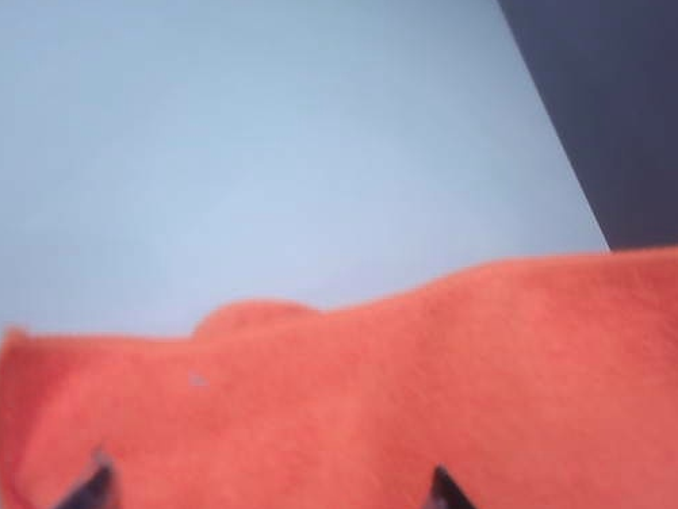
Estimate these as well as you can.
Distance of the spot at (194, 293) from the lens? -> 237 mm.
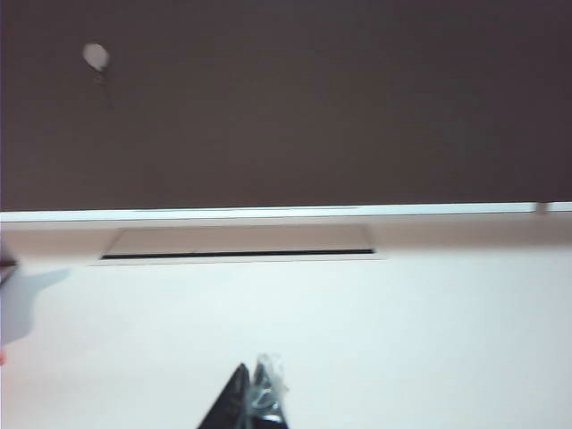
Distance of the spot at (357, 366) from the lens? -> 357 mm.
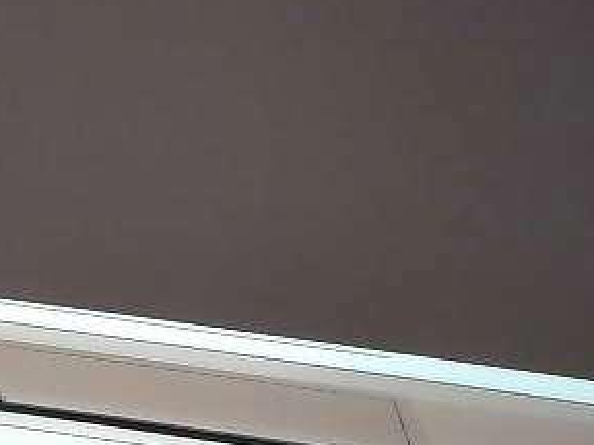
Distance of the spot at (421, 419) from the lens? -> 627 mm.
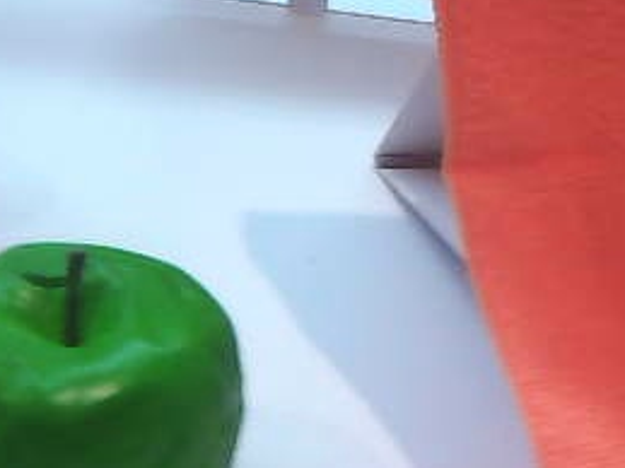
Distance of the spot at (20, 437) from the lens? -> 235 mm.
